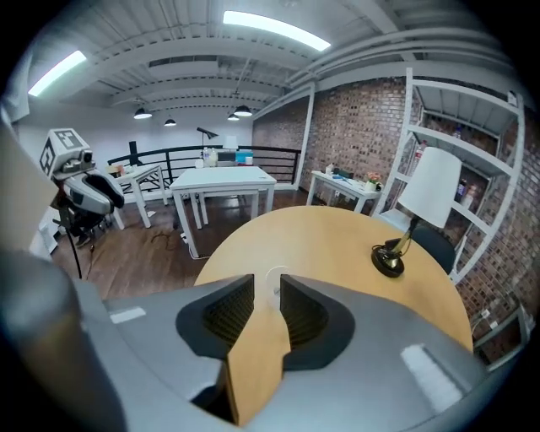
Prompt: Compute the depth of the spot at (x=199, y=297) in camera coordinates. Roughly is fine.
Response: 6 centimeters

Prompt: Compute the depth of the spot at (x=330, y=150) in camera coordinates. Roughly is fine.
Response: 215 centimeters

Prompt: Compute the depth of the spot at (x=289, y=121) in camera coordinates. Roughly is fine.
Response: 314 centimeters

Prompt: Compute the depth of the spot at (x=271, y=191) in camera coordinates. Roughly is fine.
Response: 106 centimeters

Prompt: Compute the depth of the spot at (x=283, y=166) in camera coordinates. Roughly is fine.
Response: 314 centimeters

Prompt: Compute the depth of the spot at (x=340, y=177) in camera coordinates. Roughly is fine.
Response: 136 centimeters

